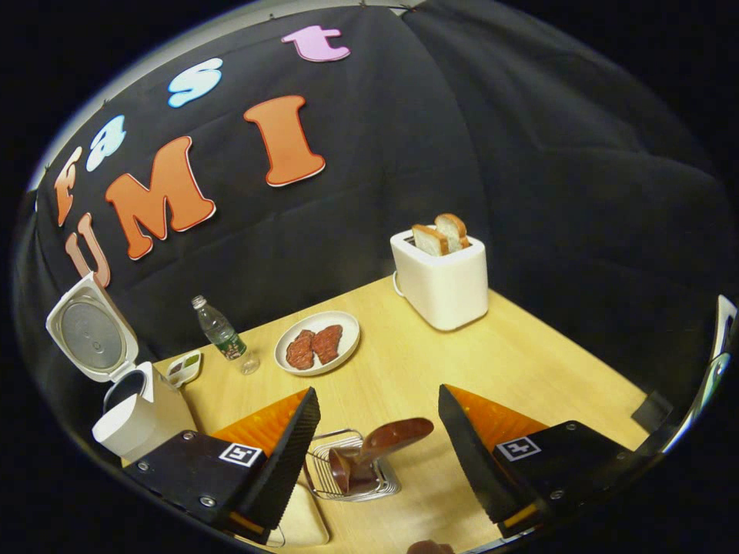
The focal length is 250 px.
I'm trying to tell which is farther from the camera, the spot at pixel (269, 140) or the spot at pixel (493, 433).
The spot at pixel (269, 140).

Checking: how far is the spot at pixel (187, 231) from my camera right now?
21.3 in.

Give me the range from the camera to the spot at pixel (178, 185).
18.7 in.

